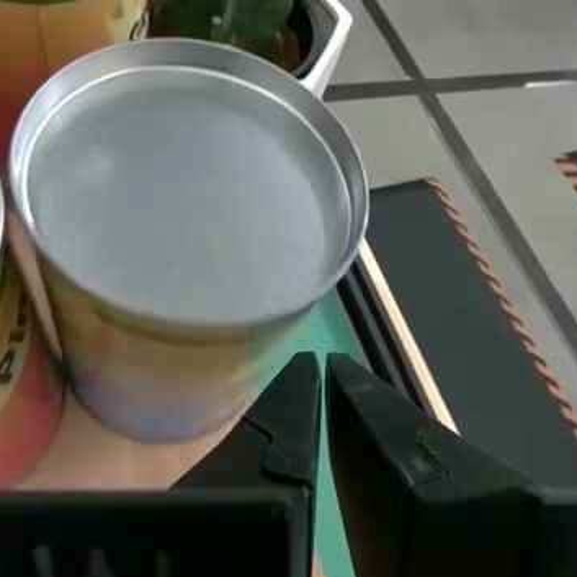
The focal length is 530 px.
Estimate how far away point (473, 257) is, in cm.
155.7
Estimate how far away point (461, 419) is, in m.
1.295
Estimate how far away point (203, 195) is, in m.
0.103
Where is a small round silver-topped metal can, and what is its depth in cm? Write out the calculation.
Pixel: (192, 187)
Edges: (45, 275), (363, 174)
Apparent size = sqrt((363 - 45)^2 + (275 - 174)^2) = 334 px
Actual size ≈ 6.6 cm
Depth = focal length * actual size / apparent size = 530 * 6.6 / 334 = 10.5 cm
